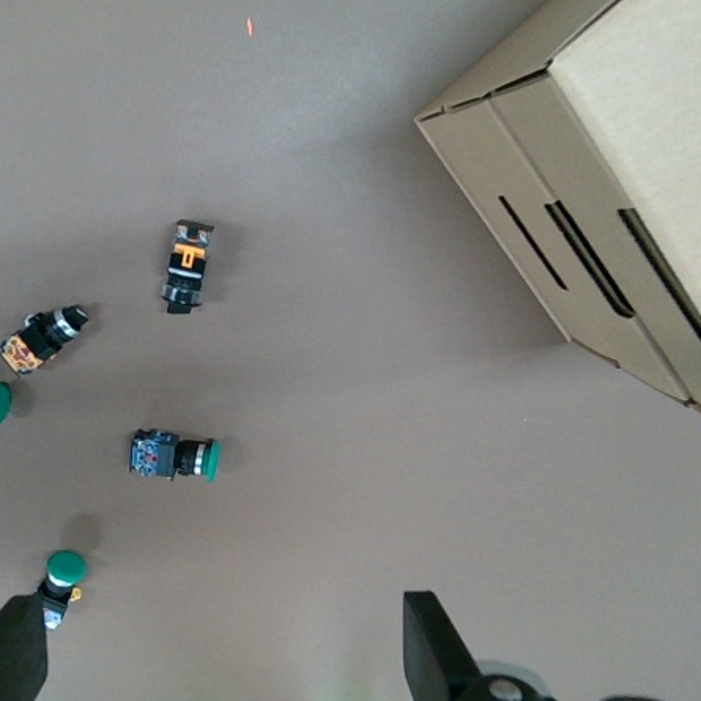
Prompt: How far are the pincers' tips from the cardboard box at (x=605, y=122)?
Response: 25 cm

